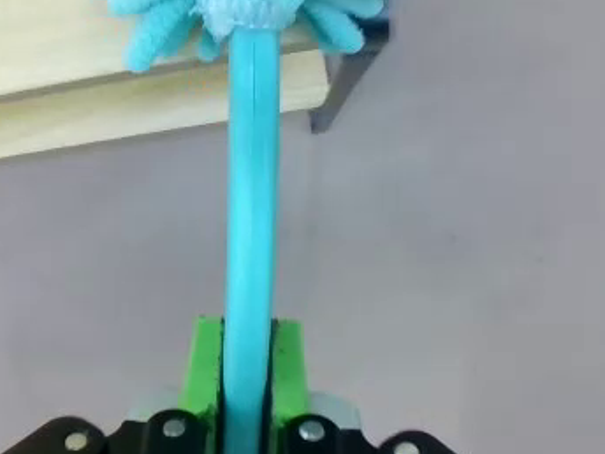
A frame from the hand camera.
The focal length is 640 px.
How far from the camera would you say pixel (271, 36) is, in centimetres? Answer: 13.6 centimetres
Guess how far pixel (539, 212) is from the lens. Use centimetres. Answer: 49.7 centimetres
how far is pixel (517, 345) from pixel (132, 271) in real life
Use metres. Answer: 0.328 metres
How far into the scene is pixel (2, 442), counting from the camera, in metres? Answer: 0.559 metres
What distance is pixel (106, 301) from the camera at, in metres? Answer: 0.536 metres
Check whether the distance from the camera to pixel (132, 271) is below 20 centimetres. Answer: Nope
